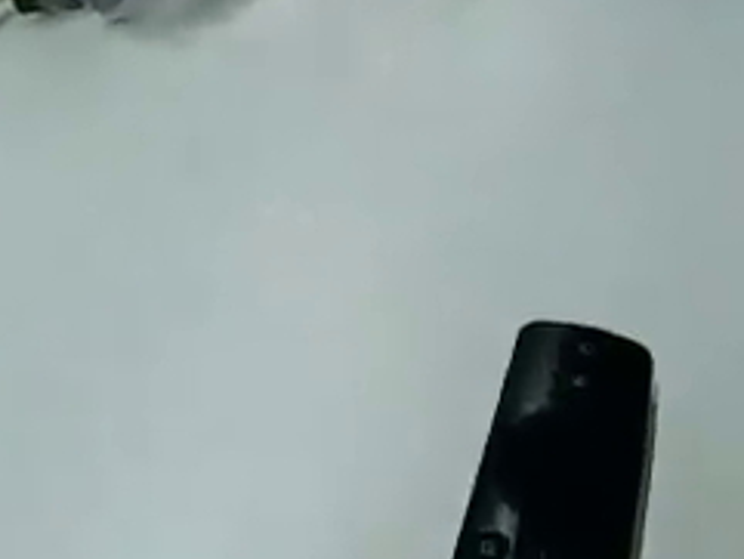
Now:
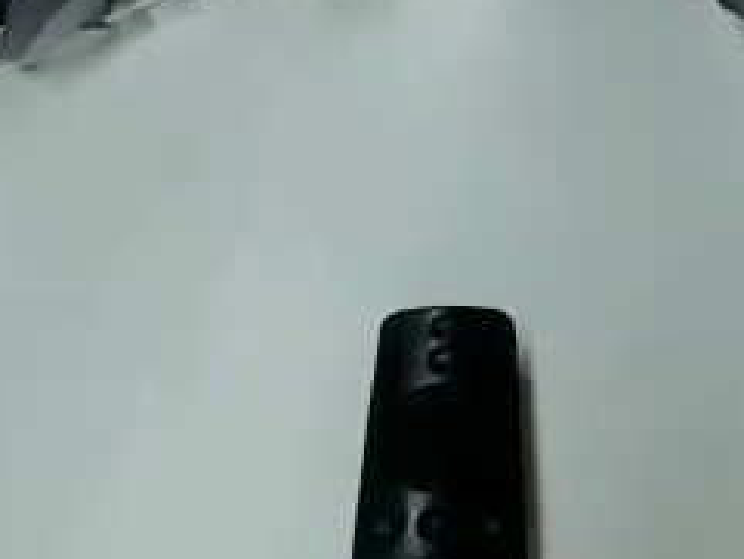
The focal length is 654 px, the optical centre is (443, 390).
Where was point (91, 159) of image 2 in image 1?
[236, 145]
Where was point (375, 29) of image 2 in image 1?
[535, 24]
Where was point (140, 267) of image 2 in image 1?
[348, 302]
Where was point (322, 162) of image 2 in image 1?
[538, 188]
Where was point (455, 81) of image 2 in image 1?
[645, 103]
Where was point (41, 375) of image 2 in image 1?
[240, 442]
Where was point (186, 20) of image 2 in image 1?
out of view
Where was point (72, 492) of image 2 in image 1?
out of view
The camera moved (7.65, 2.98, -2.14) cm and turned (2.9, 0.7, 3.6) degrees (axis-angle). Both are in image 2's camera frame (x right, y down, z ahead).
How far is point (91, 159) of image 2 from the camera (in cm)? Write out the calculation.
Match in image 1: (236, 145)
Lens distortion: too large to triangulate
Depth ≈ 26.5 cm
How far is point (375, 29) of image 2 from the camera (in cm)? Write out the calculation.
Match in image 1: (535, 24)
Lens distortion: too large to triangulate
Depth ≈ 35.2 cm
